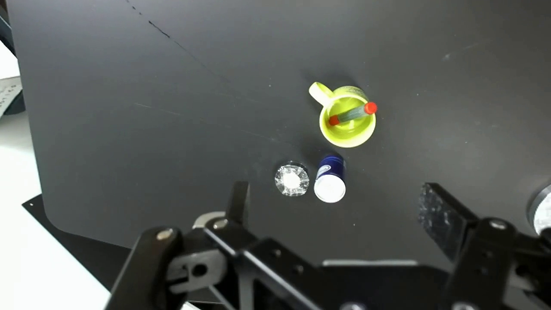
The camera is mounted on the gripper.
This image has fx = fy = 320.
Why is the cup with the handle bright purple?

The cup isn't purple; it's a bright yellow-green.

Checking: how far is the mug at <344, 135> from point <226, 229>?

47.6 cm

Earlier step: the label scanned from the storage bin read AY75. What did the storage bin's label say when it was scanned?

The storage bin's label read AY75.

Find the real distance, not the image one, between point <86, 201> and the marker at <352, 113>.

70.9 cm

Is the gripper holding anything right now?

No, its jaws are open and there is nothing between them.

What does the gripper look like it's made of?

It seems to be made of black metal or hard plastic, with metal screws.

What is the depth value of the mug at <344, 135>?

56.3 cm

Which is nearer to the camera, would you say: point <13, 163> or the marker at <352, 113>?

the marker at <352, 113>

